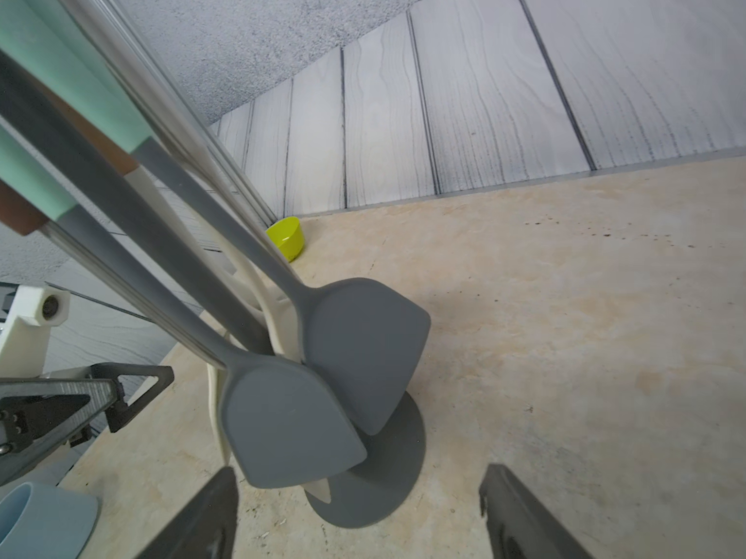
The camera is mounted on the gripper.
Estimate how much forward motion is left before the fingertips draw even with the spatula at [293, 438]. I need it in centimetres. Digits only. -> 9.0
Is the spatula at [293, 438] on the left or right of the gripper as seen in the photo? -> left
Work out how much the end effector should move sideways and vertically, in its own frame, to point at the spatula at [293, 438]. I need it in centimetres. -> left: 4.8; down: 9.4
